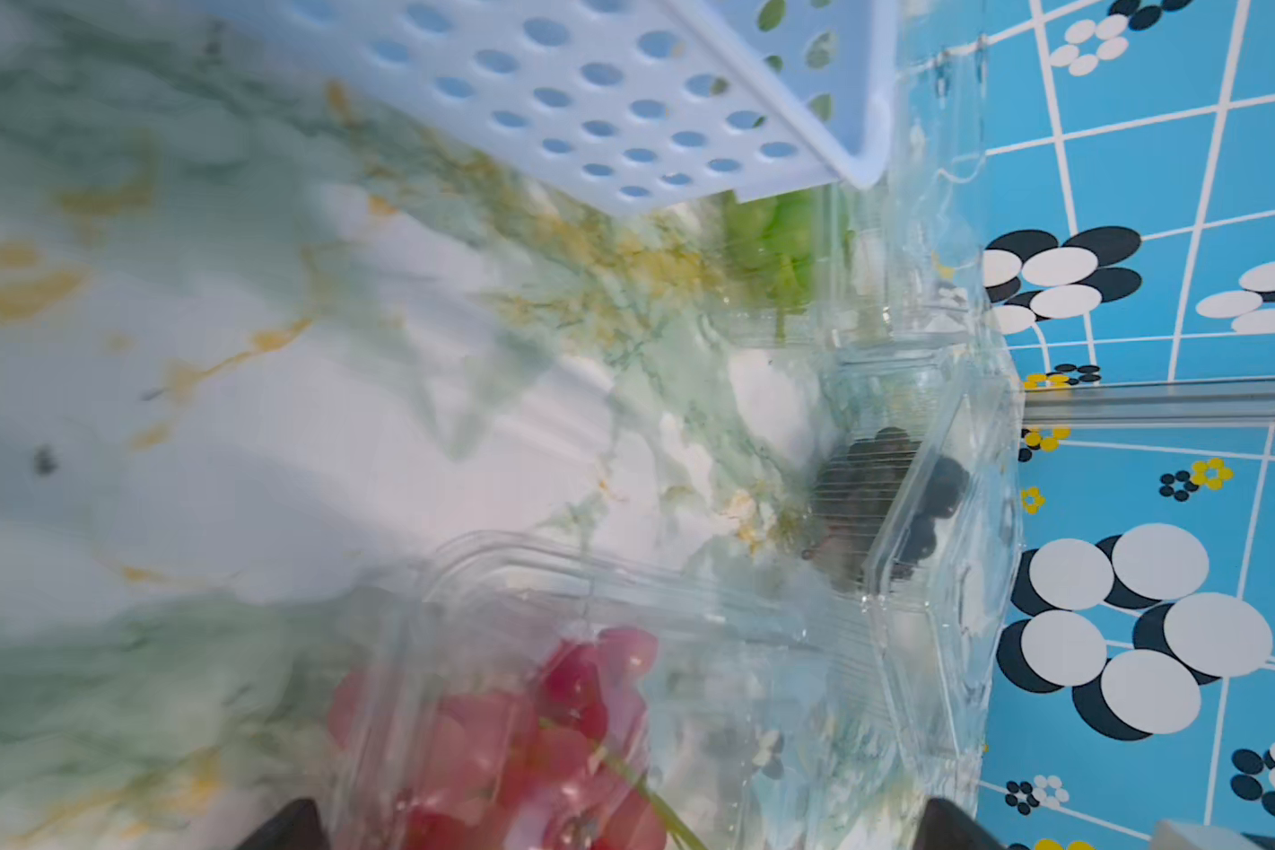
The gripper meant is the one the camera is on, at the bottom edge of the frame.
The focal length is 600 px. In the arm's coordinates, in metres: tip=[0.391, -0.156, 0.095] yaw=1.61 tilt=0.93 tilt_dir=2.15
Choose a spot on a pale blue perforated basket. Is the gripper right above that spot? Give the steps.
Pale blue perforated basket: at (648, 93)
Spot straight below the gripper: (362, 699)
Error right in the image ≈ 0.033 m
Error up in the image ≈ 0.127 m
Image right, in the arm's axes = (cos(yaw), sin(yaw)) = (cos(1.61), sin(1.61)) = (-0.039, 0.999)
Image up, in the arm's axes = (-sin(yaw), cos(yaw)) = (-0.999, -0.039)
Move = error right × image right + error up × image up = 0.033 × (-0.039, 0.999) + 0.127 × (-0.999, -0.039) = (-0.128, 0.028) m
New position = tip + move = (0.391, -0.156) + (-0.128, 0.028) = (0.263, -0.128) m
Length of the move = √((-0.128)² + 0.028²) = 0.131 m
Lined up (within 0.02 m)? 0.131 ≥ 0.02, so no
